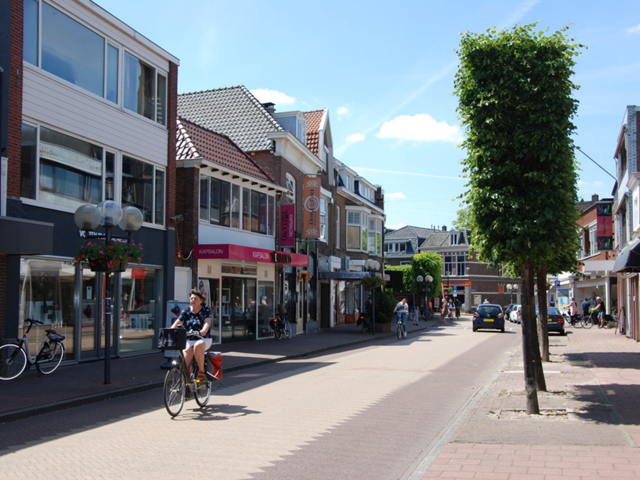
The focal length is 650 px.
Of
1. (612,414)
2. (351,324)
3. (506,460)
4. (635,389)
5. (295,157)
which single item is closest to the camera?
(506,460)

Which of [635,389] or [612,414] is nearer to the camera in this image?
[612,414]

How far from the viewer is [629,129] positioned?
969 inches

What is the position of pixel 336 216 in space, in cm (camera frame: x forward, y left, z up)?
(3591, -92, 132)

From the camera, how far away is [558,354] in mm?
19583

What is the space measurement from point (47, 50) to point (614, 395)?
13.4 m

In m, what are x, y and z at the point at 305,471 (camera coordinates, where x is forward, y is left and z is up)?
(6.14, 0.14, -2.20)

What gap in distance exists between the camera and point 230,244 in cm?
2049

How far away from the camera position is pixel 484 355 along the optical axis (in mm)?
20151

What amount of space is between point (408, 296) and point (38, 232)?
171 feet

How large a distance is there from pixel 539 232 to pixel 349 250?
28.8m

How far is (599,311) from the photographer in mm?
36236

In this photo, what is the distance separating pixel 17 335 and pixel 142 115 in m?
7.52

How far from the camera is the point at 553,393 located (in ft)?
36.2

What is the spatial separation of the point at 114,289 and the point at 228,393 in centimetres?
645

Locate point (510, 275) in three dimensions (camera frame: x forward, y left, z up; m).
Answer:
(11.45, -3.36, -0.64)

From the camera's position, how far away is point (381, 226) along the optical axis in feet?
148

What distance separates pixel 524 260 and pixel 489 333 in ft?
80.9

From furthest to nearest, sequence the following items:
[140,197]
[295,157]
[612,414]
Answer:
[295,157], [140,197], [612,414]

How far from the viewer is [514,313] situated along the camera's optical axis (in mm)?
44912

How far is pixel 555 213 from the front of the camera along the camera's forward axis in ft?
30.6

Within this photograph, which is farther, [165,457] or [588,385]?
[588,385]

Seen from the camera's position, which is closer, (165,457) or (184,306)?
(165,457)
